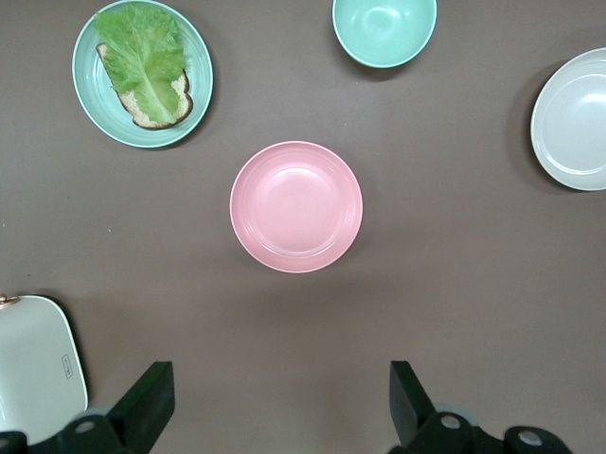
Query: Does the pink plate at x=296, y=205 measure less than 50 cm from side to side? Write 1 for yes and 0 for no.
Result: 1
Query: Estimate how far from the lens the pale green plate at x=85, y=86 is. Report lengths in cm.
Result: approximately 53.0 cm
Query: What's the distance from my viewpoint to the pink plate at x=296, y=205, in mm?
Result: approximately 566 mm
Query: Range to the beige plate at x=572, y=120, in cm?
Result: approximately 52.5 cm
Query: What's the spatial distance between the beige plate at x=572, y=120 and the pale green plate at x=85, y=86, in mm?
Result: approximately 708 mm
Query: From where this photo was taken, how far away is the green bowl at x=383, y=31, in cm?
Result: approximately 51.4 cm
